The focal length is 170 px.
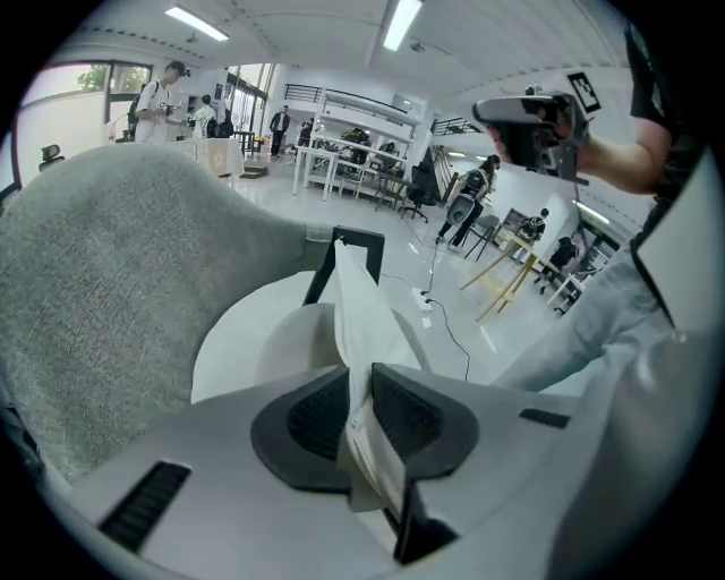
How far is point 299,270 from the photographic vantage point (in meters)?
0.337

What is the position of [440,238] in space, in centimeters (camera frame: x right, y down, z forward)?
(122.8, -74.6, 246.7)

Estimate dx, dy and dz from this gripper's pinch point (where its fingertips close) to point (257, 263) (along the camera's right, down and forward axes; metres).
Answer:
(-0.176, -0.090, 0.141)

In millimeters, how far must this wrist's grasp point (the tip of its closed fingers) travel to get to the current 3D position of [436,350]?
1016

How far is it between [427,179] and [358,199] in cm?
148.0

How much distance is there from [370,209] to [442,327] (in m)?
2.347

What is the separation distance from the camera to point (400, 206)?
3388 millimetres

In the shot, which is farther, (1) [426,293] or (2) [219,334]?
(1) [426,293]

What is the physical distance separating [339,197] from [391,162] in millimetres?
1421

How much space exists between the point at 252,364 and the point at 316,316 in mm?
525

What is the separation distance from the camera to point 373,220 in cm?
234.1

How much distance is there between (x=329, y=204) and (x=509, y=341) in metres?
2.738

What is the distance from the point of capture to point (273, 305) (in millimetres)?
870

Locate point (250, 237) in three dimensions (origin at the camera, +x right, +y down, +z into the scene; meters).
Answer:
(-0.166, -0.073, 0.225)

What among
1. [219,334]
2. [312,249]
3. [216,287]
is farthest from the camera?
[219,334]

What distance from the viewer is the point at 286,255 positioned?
0.286 metres

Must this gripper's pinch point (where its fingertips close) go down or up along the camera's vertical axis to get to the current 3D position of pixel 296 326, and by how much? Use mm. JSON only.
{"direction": "down", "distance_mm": 35}

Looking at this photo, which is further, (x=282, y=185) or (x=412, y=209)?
(x=412, y=209)

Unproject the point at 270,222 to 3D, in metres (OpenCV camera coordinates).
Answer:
(-0.144, -0.100, 0.241)

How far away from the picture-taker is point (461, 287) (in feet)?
5.352

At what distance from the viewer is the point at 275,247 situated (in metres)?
0.263

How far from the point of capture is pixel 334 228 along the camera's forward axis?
12.79 inches

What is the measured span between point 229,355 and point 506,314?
93.06 inches

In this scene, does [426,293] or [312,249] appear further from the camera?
[426,293]

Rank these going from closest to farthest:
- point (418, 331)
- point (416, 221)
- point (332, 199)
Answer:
point (418, 331), point (332, 199), point (416, 221)

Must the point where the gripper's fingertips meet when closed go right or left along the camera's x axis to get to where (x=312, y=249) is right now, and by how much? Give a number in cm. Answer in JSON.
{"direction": "left", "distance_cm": 10.2}

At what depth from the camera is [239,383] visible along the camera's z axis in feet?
1.819
